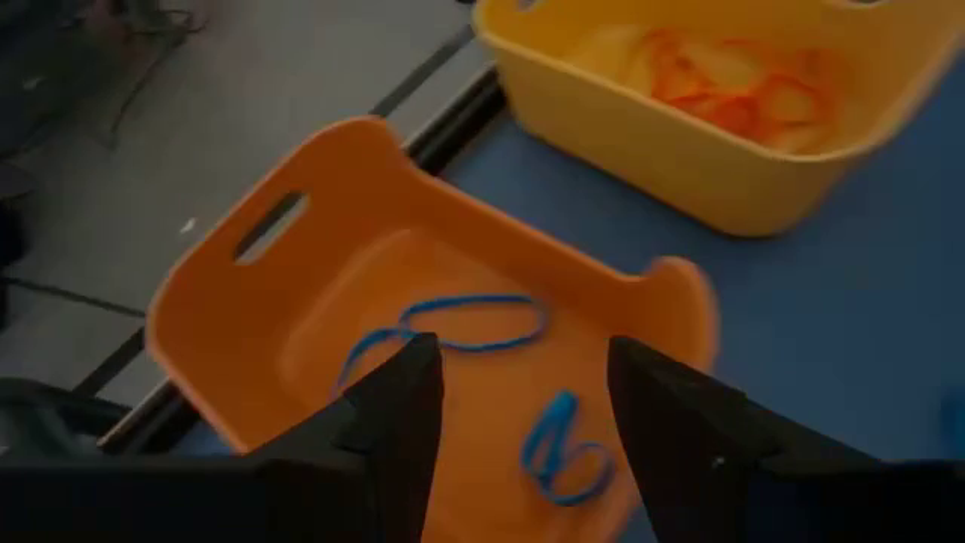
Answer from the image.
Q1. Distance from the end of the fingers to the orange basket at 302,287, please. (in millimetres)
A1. 198 millimetres.

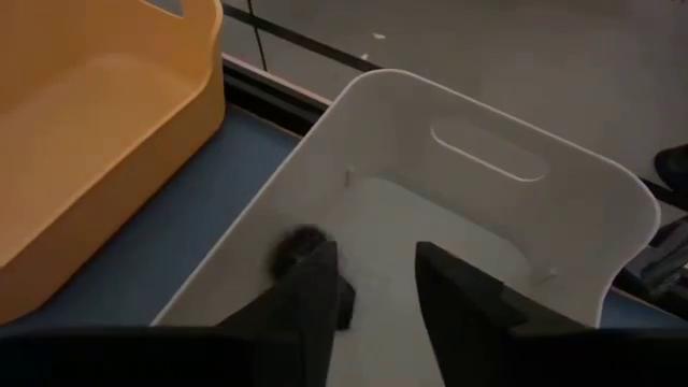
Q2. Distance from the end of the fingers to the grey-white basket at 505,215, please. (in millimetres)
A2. 119 millimetres.

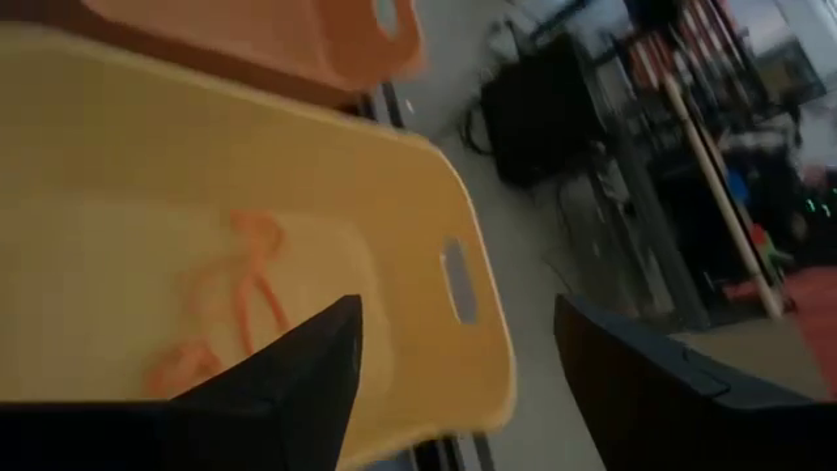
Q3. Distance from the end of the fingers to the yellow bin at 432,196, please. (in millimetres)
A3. 139 millimetres.

